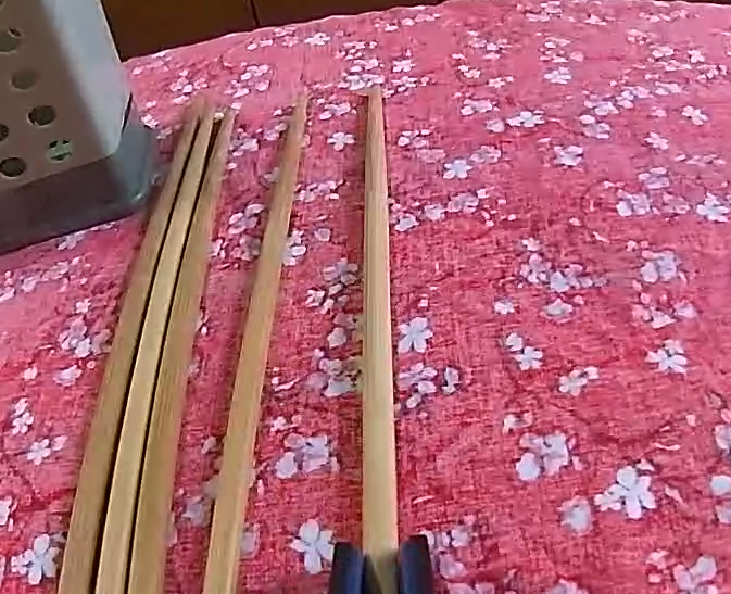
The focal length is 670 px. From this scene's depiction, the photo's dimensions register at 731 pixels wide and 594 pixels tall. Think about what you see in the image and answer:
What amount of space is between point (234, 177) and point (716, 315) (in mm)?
157

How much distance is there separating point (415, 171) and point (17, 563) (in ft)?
0.53

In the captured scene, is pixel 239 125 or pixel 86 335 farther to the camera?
pixel 239 125

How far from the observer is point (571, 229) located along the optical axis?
18.6cm

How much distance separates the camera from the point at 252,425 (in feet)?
0.49

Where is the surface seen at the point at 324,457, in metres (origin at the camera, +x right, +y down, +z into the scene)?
(-0.009, 0.035, 0.144)

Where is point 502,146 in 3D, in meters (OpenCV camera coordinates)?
(0.045, -0.051, 0.219)

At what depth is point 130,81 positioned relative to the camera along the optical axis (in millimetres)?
295

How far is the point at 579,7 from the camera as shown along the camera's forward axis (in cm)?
30.1

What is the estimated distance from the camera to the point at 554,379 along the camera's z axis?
151mm

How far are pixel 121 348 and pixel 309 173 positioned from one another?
0.281 feet

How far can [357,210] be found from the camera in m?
0.20

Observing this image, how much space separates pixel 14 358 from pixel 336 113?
14.2 centimetres

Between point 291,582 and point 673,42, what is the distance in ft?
0.91

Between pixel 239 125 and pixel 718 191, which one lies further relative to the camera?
pixel 239 125

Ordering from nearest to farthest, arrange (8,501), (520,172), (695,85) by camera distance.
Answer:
1. (8,501)
2. (520,172)
3. (695,85)

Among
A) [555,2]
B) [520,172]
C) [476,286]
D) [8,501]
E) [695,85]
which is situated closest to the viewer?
[8,501]

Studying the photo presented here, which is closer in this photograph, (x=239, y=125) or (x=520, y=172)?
(x=520, y=172)

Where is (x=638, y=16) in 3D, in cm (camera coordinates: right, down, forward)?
(13.1, -14.3, 29.2)

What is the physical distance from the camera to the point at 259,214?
8.14 inches

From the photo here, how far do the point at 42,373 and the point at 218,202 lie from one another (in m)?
0.08

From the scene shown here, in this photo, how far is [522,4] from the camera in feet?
1.00

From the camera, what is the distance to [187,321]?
0.17 m
